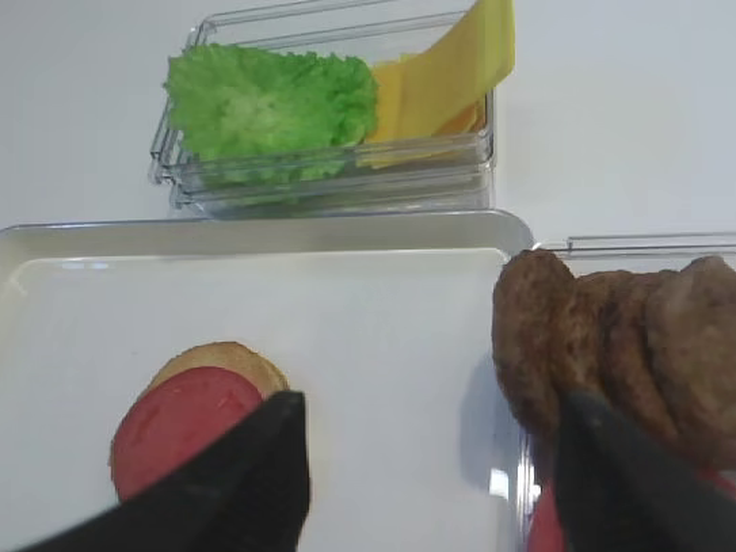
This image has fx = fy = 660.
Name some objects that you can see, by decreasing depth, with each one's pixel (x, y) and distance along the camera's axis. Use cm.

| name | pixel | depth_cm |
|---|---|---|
| yellow cheese slice | [388, 76] | 43.7 |
| green lettuce | [229, 102] | 40.8 |
| yellow cheese slice | [477, 53] | 37.3 |
| clear plastic container | [441, 171] | 37.2 |
| yellow cheese slice | [464, 121] | 36.4 |
| red tomato slice | [178, 419] | 33.6 |
| brown burger patty | [527, 289] | 27.6 |
| brown burger patty | [576, 362] | 27.3 |
| brown burger patty | [628, 379] | 26.9 |

